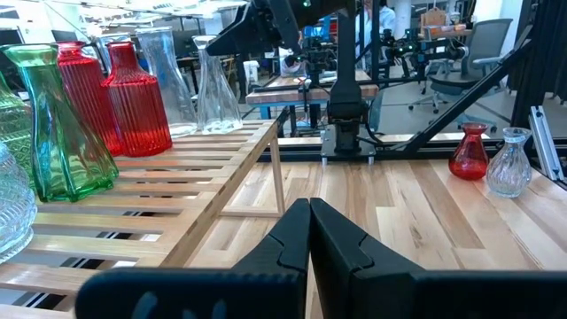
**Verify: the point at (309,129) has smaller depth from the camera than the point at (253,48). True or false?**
False.

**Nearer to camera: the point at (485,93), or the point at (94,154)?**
The point at (94,154).

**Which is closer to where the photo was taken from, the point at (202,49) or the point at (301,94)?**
The point at (202,49).

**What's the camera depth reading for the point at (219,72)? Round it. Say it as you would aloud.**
Thirty-seven centimetres.

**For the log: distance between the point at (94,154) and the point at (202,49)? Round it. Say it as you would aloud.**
Eighteen centimetres.

